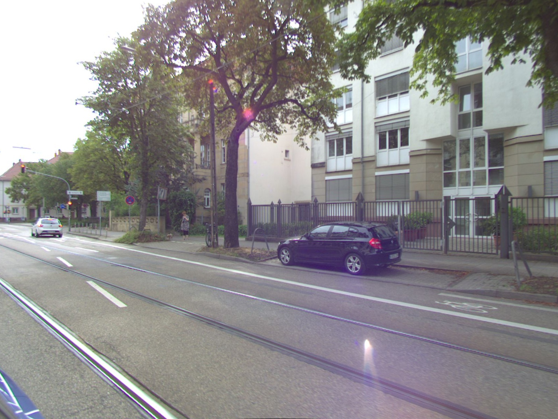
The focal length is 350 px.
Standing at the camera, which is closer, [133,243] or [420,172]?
[420,172]

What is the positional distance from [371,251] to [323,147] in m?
15.5

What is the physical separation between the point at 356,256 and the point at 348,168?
45.9ft

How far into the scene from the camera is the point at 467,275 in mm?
9202

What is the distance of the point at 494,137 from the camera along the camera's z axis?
1829 cm

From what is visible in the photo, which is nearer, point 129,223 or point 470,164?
point 470,164

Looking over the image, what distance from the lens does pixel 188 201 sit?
82.5 feet

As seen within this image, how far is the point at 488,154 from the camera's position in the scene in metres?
17.3

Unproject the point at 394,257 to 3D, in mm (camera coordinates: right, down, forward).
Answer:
(3125, 1266, 9402)

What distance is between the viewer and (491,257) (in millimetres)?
11884

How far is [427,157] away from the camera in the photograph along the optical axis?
18924 millimetres

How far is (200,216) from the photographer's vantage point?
31753 millimetres

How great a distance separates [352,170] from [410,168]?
12.3 ft

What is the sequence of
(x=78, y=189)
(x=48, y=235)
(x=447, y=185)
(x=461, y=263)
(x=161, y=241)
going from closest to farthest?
(x=461, y=263), (x=447, y=185), (x=161, y=241), (x=48, y=235), (x=78, y=189)

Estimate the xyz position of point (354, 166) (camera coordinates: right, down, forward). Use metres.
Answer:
(4.81, -2.64, 22.03)

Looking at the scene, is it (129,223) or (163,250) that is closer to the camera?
(163,250)

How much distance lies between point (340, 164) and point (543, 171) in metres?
10.9

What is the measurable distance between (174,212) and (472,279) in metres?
20.3

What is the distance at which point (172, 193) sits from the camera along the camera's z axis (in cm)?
2809

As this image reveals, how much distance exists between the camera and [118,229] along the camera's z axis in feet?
109

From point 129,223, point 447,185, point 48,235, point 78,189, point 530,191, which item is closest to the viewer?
point 530,191

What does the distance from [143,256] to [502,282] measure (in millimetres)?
12958

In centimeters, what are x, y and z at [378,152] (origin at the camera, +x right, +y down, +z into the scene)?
(608, -339, 2115)
